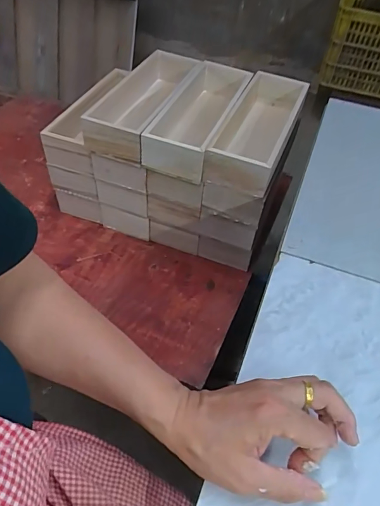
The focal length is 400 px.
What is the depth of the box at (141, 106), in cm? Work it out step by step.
Edges: (164, 51), (101, 154)
Real size ≈ 22.0 cm
Size in the image = √((164 - 101)² + (154 - 51)²) = 121 px
Distance = focal length · real size / size in the image = 400 · 22.0 / 121 = 72.7 cm
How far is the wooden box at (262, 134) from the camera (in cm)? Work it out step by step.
Edges: (278, 75), (229, 187)
Real size ≈ 21.0 cm
Size in the image = √((278 - 229)² + (187 - 75)²) = 122 px
Distance = focal length · real size / size in the image = 400 · 21.0 / 122 = 68.9 cm
